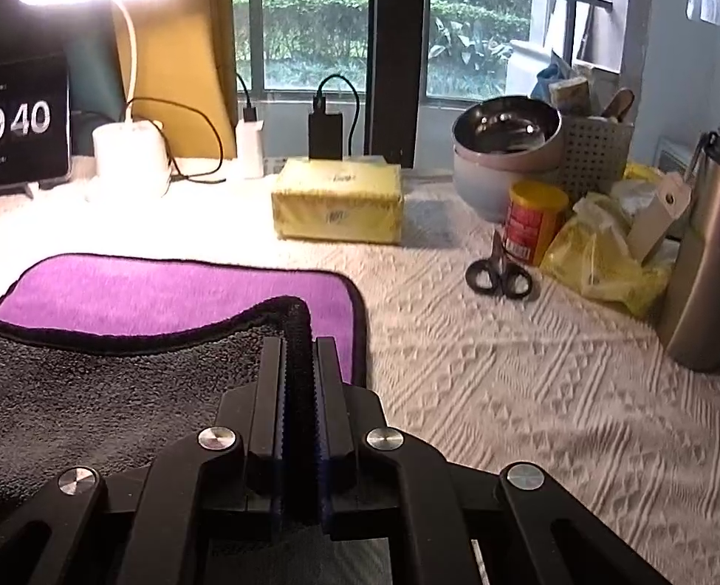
For this image, determine the depth of the spot at pixel column 196, row 29. Give it in cm. Roughly is fine. Write numbers in words.
=> forty-two centimetres
For this image, determine the depth of the spot at pixel column 69, row 150. Give it in cm. Roughly is fine. Write numbers in words.
=> forty-eight centimetres
For this image, determine the depth of the spot at pixel column 145, row 187. Give it in cm. Roughly is fine. Write numbers in words.
=> forty-eight centimetres
For this image, determine the depth of the spot at pixel column 518, row 16. Give it in cm. Roughly is fine. Write numbers in words.
=> one hundred ninety-seven centimetres
For this image, determine the depth of the spot at pixel column 249, row 530. Give it in cm. Roughly is fine. Write numbers in words.
=> seven centimetres
For this image, determine the depth of the spot at pixel column 623, row 425. Give it in cm. Roughly is fine. Write numbers in words.
=> twenty-five centimetres
